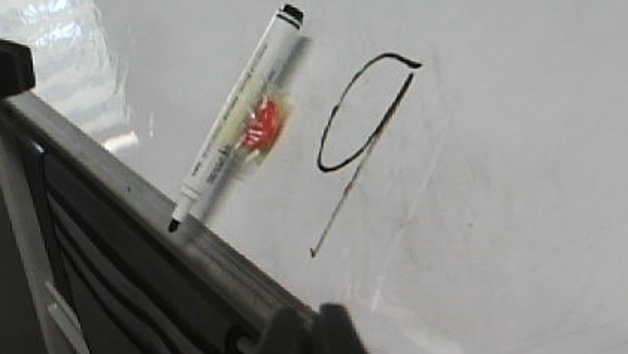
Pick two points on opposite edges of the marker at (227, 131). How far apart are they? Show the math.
True size ≈ 14.0 cm
Edges: (171, 232), (296, 9)
Size in pixels = sqrt((296 - 171)^2 + (232 - 9)^2) = 256 px
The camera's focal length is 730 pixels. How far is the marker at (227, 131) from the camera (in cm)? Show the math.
Depth = focal length * true size / size in pixels = 730 * 14.0 / 256 = 39.9 cm
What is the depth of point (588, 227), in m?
0.268
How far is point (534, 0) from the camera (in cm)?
32.2
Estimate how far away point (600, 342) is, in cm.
25.1
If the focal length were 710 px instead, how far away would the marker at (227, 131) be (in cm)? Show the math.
Depth = focal length * true size / size in pixels = 710 * 14.0 / 256 = 38.8 cm
